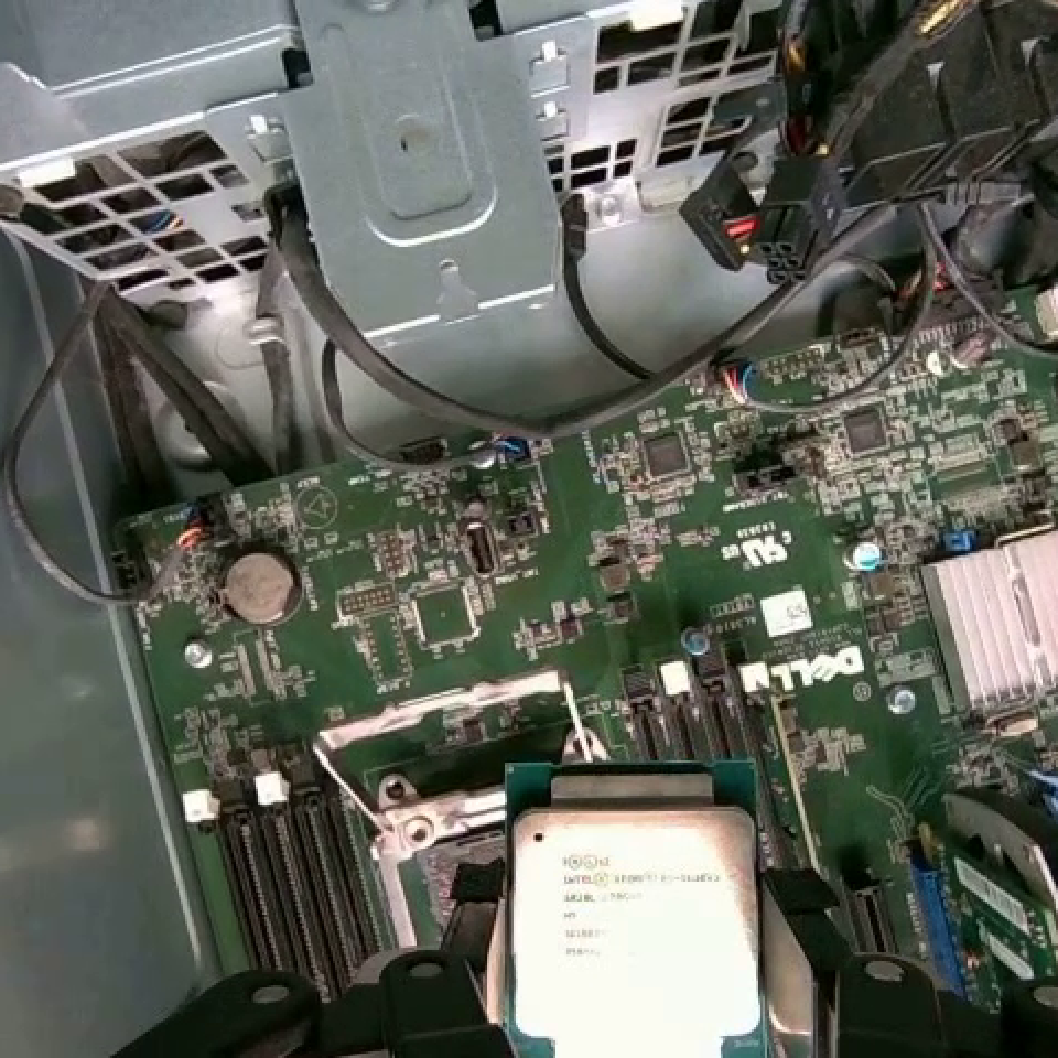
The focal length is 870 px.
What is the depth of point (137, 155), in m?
0.186
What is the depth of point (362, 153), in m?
0.172
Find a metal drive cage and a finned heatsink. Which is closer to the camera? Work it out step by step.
Metal drive cage: pixel (448, 201), depth ≈ 17.2 cm
Finned heatsink: pixel (1019, 620), depth ≈ 24.2 cm
Depths: 17.2 < 24.2
Answer: metal drive cage
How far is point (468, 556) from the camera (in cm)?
25.3
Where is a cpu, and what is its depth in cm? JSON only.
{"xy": [638, 929], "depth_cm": 14.6}
